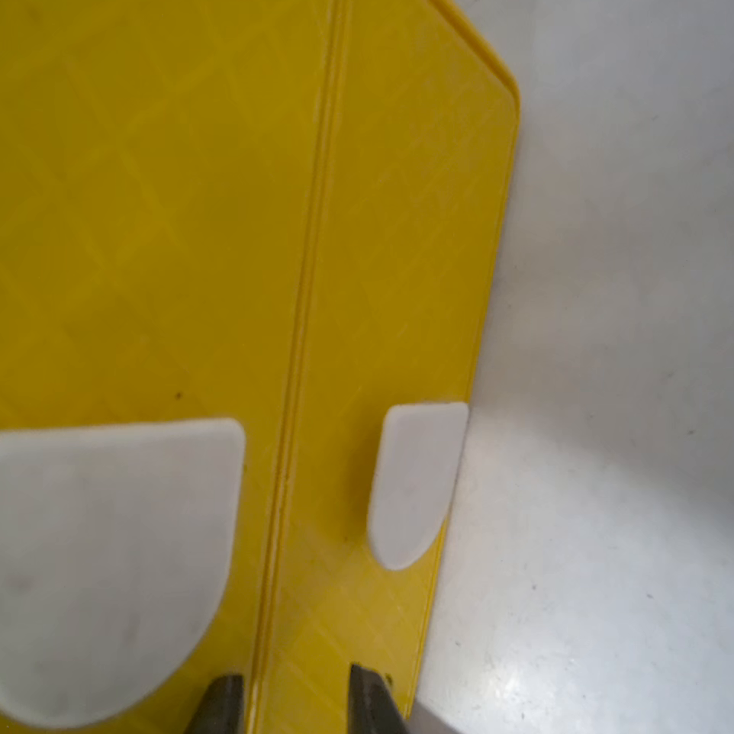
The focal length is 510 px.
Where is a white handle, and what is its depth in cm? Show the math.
Location: (416, 484)
Edges: (398, 570), (429, 402)
Apparent size = sqrt((429 - 398)^2 + (570 - 402)^2) = 171 px
Physical size: about 4.0 cm
Depth = focal length * physical size / apparent size = 510 * 4.0 / 171 = 11.9 cm
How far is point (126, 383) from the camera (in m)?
0.073
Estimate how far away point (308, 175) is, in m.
0.085
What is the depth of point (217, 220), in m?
0.075
